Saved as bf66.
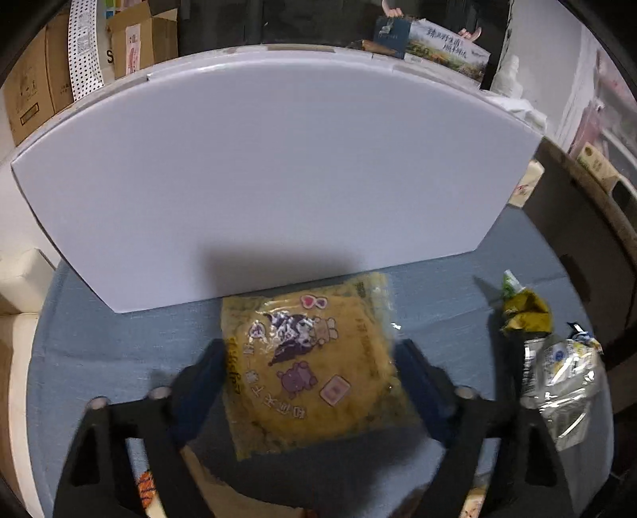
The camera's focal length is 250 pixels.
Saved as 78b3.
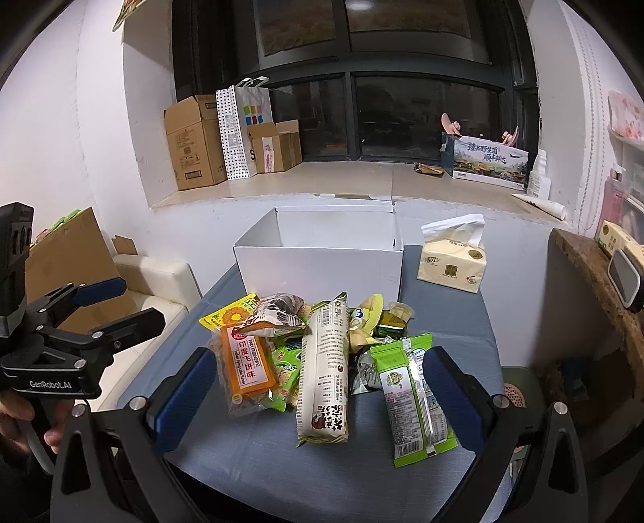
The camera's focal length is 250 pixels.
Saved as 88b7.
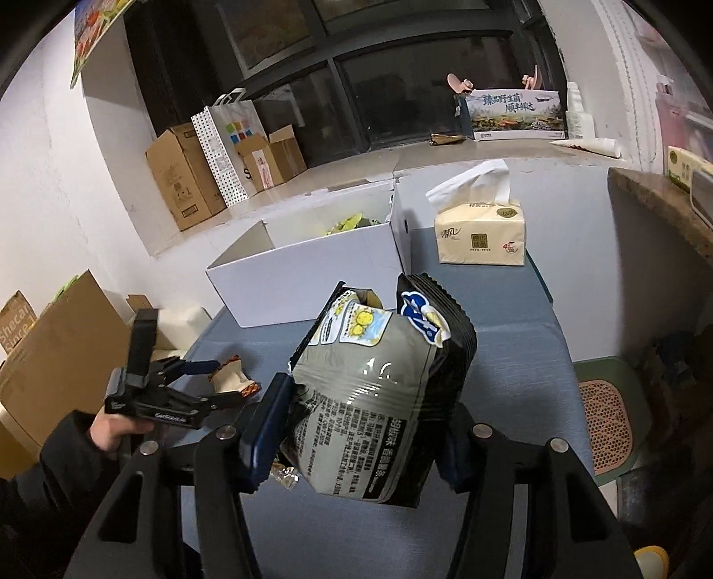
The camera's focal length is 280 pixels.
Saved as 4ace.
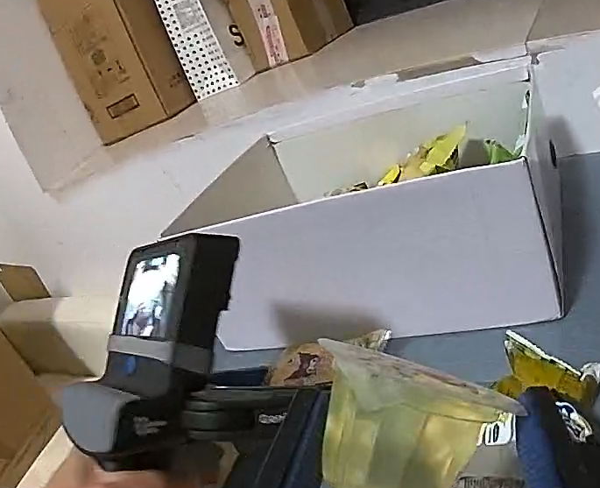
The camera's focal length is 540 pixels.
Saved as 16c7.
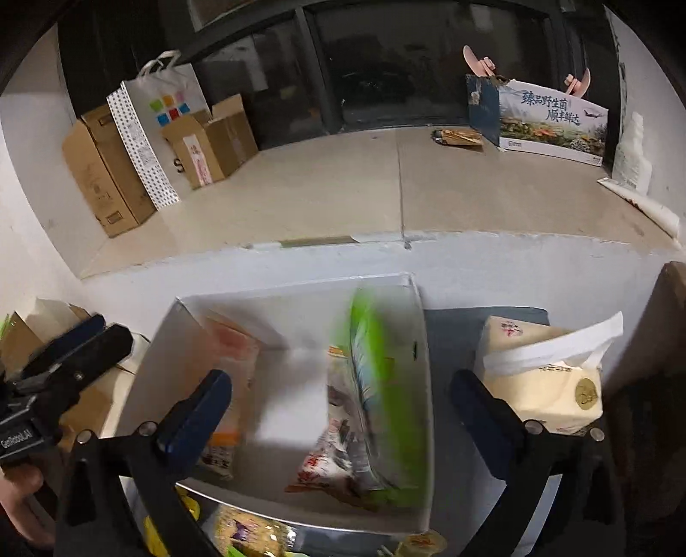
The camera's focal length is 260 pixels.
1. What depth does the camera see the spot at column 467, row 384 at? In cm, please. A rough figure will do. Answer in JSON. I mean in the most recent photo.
{"result_cm": 9}
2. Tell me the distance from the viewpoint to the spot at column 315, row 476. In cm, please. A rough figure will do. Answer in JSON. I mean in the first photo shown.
{"result_cm": 9}
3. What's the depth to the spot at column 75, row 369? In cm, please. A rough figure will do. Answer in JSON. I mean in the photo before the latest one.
{"result_cm": 117}
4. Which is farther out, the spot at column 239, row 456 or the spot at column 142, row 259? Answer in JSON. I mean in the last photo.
{"result": "spot at column 142, row 259"}
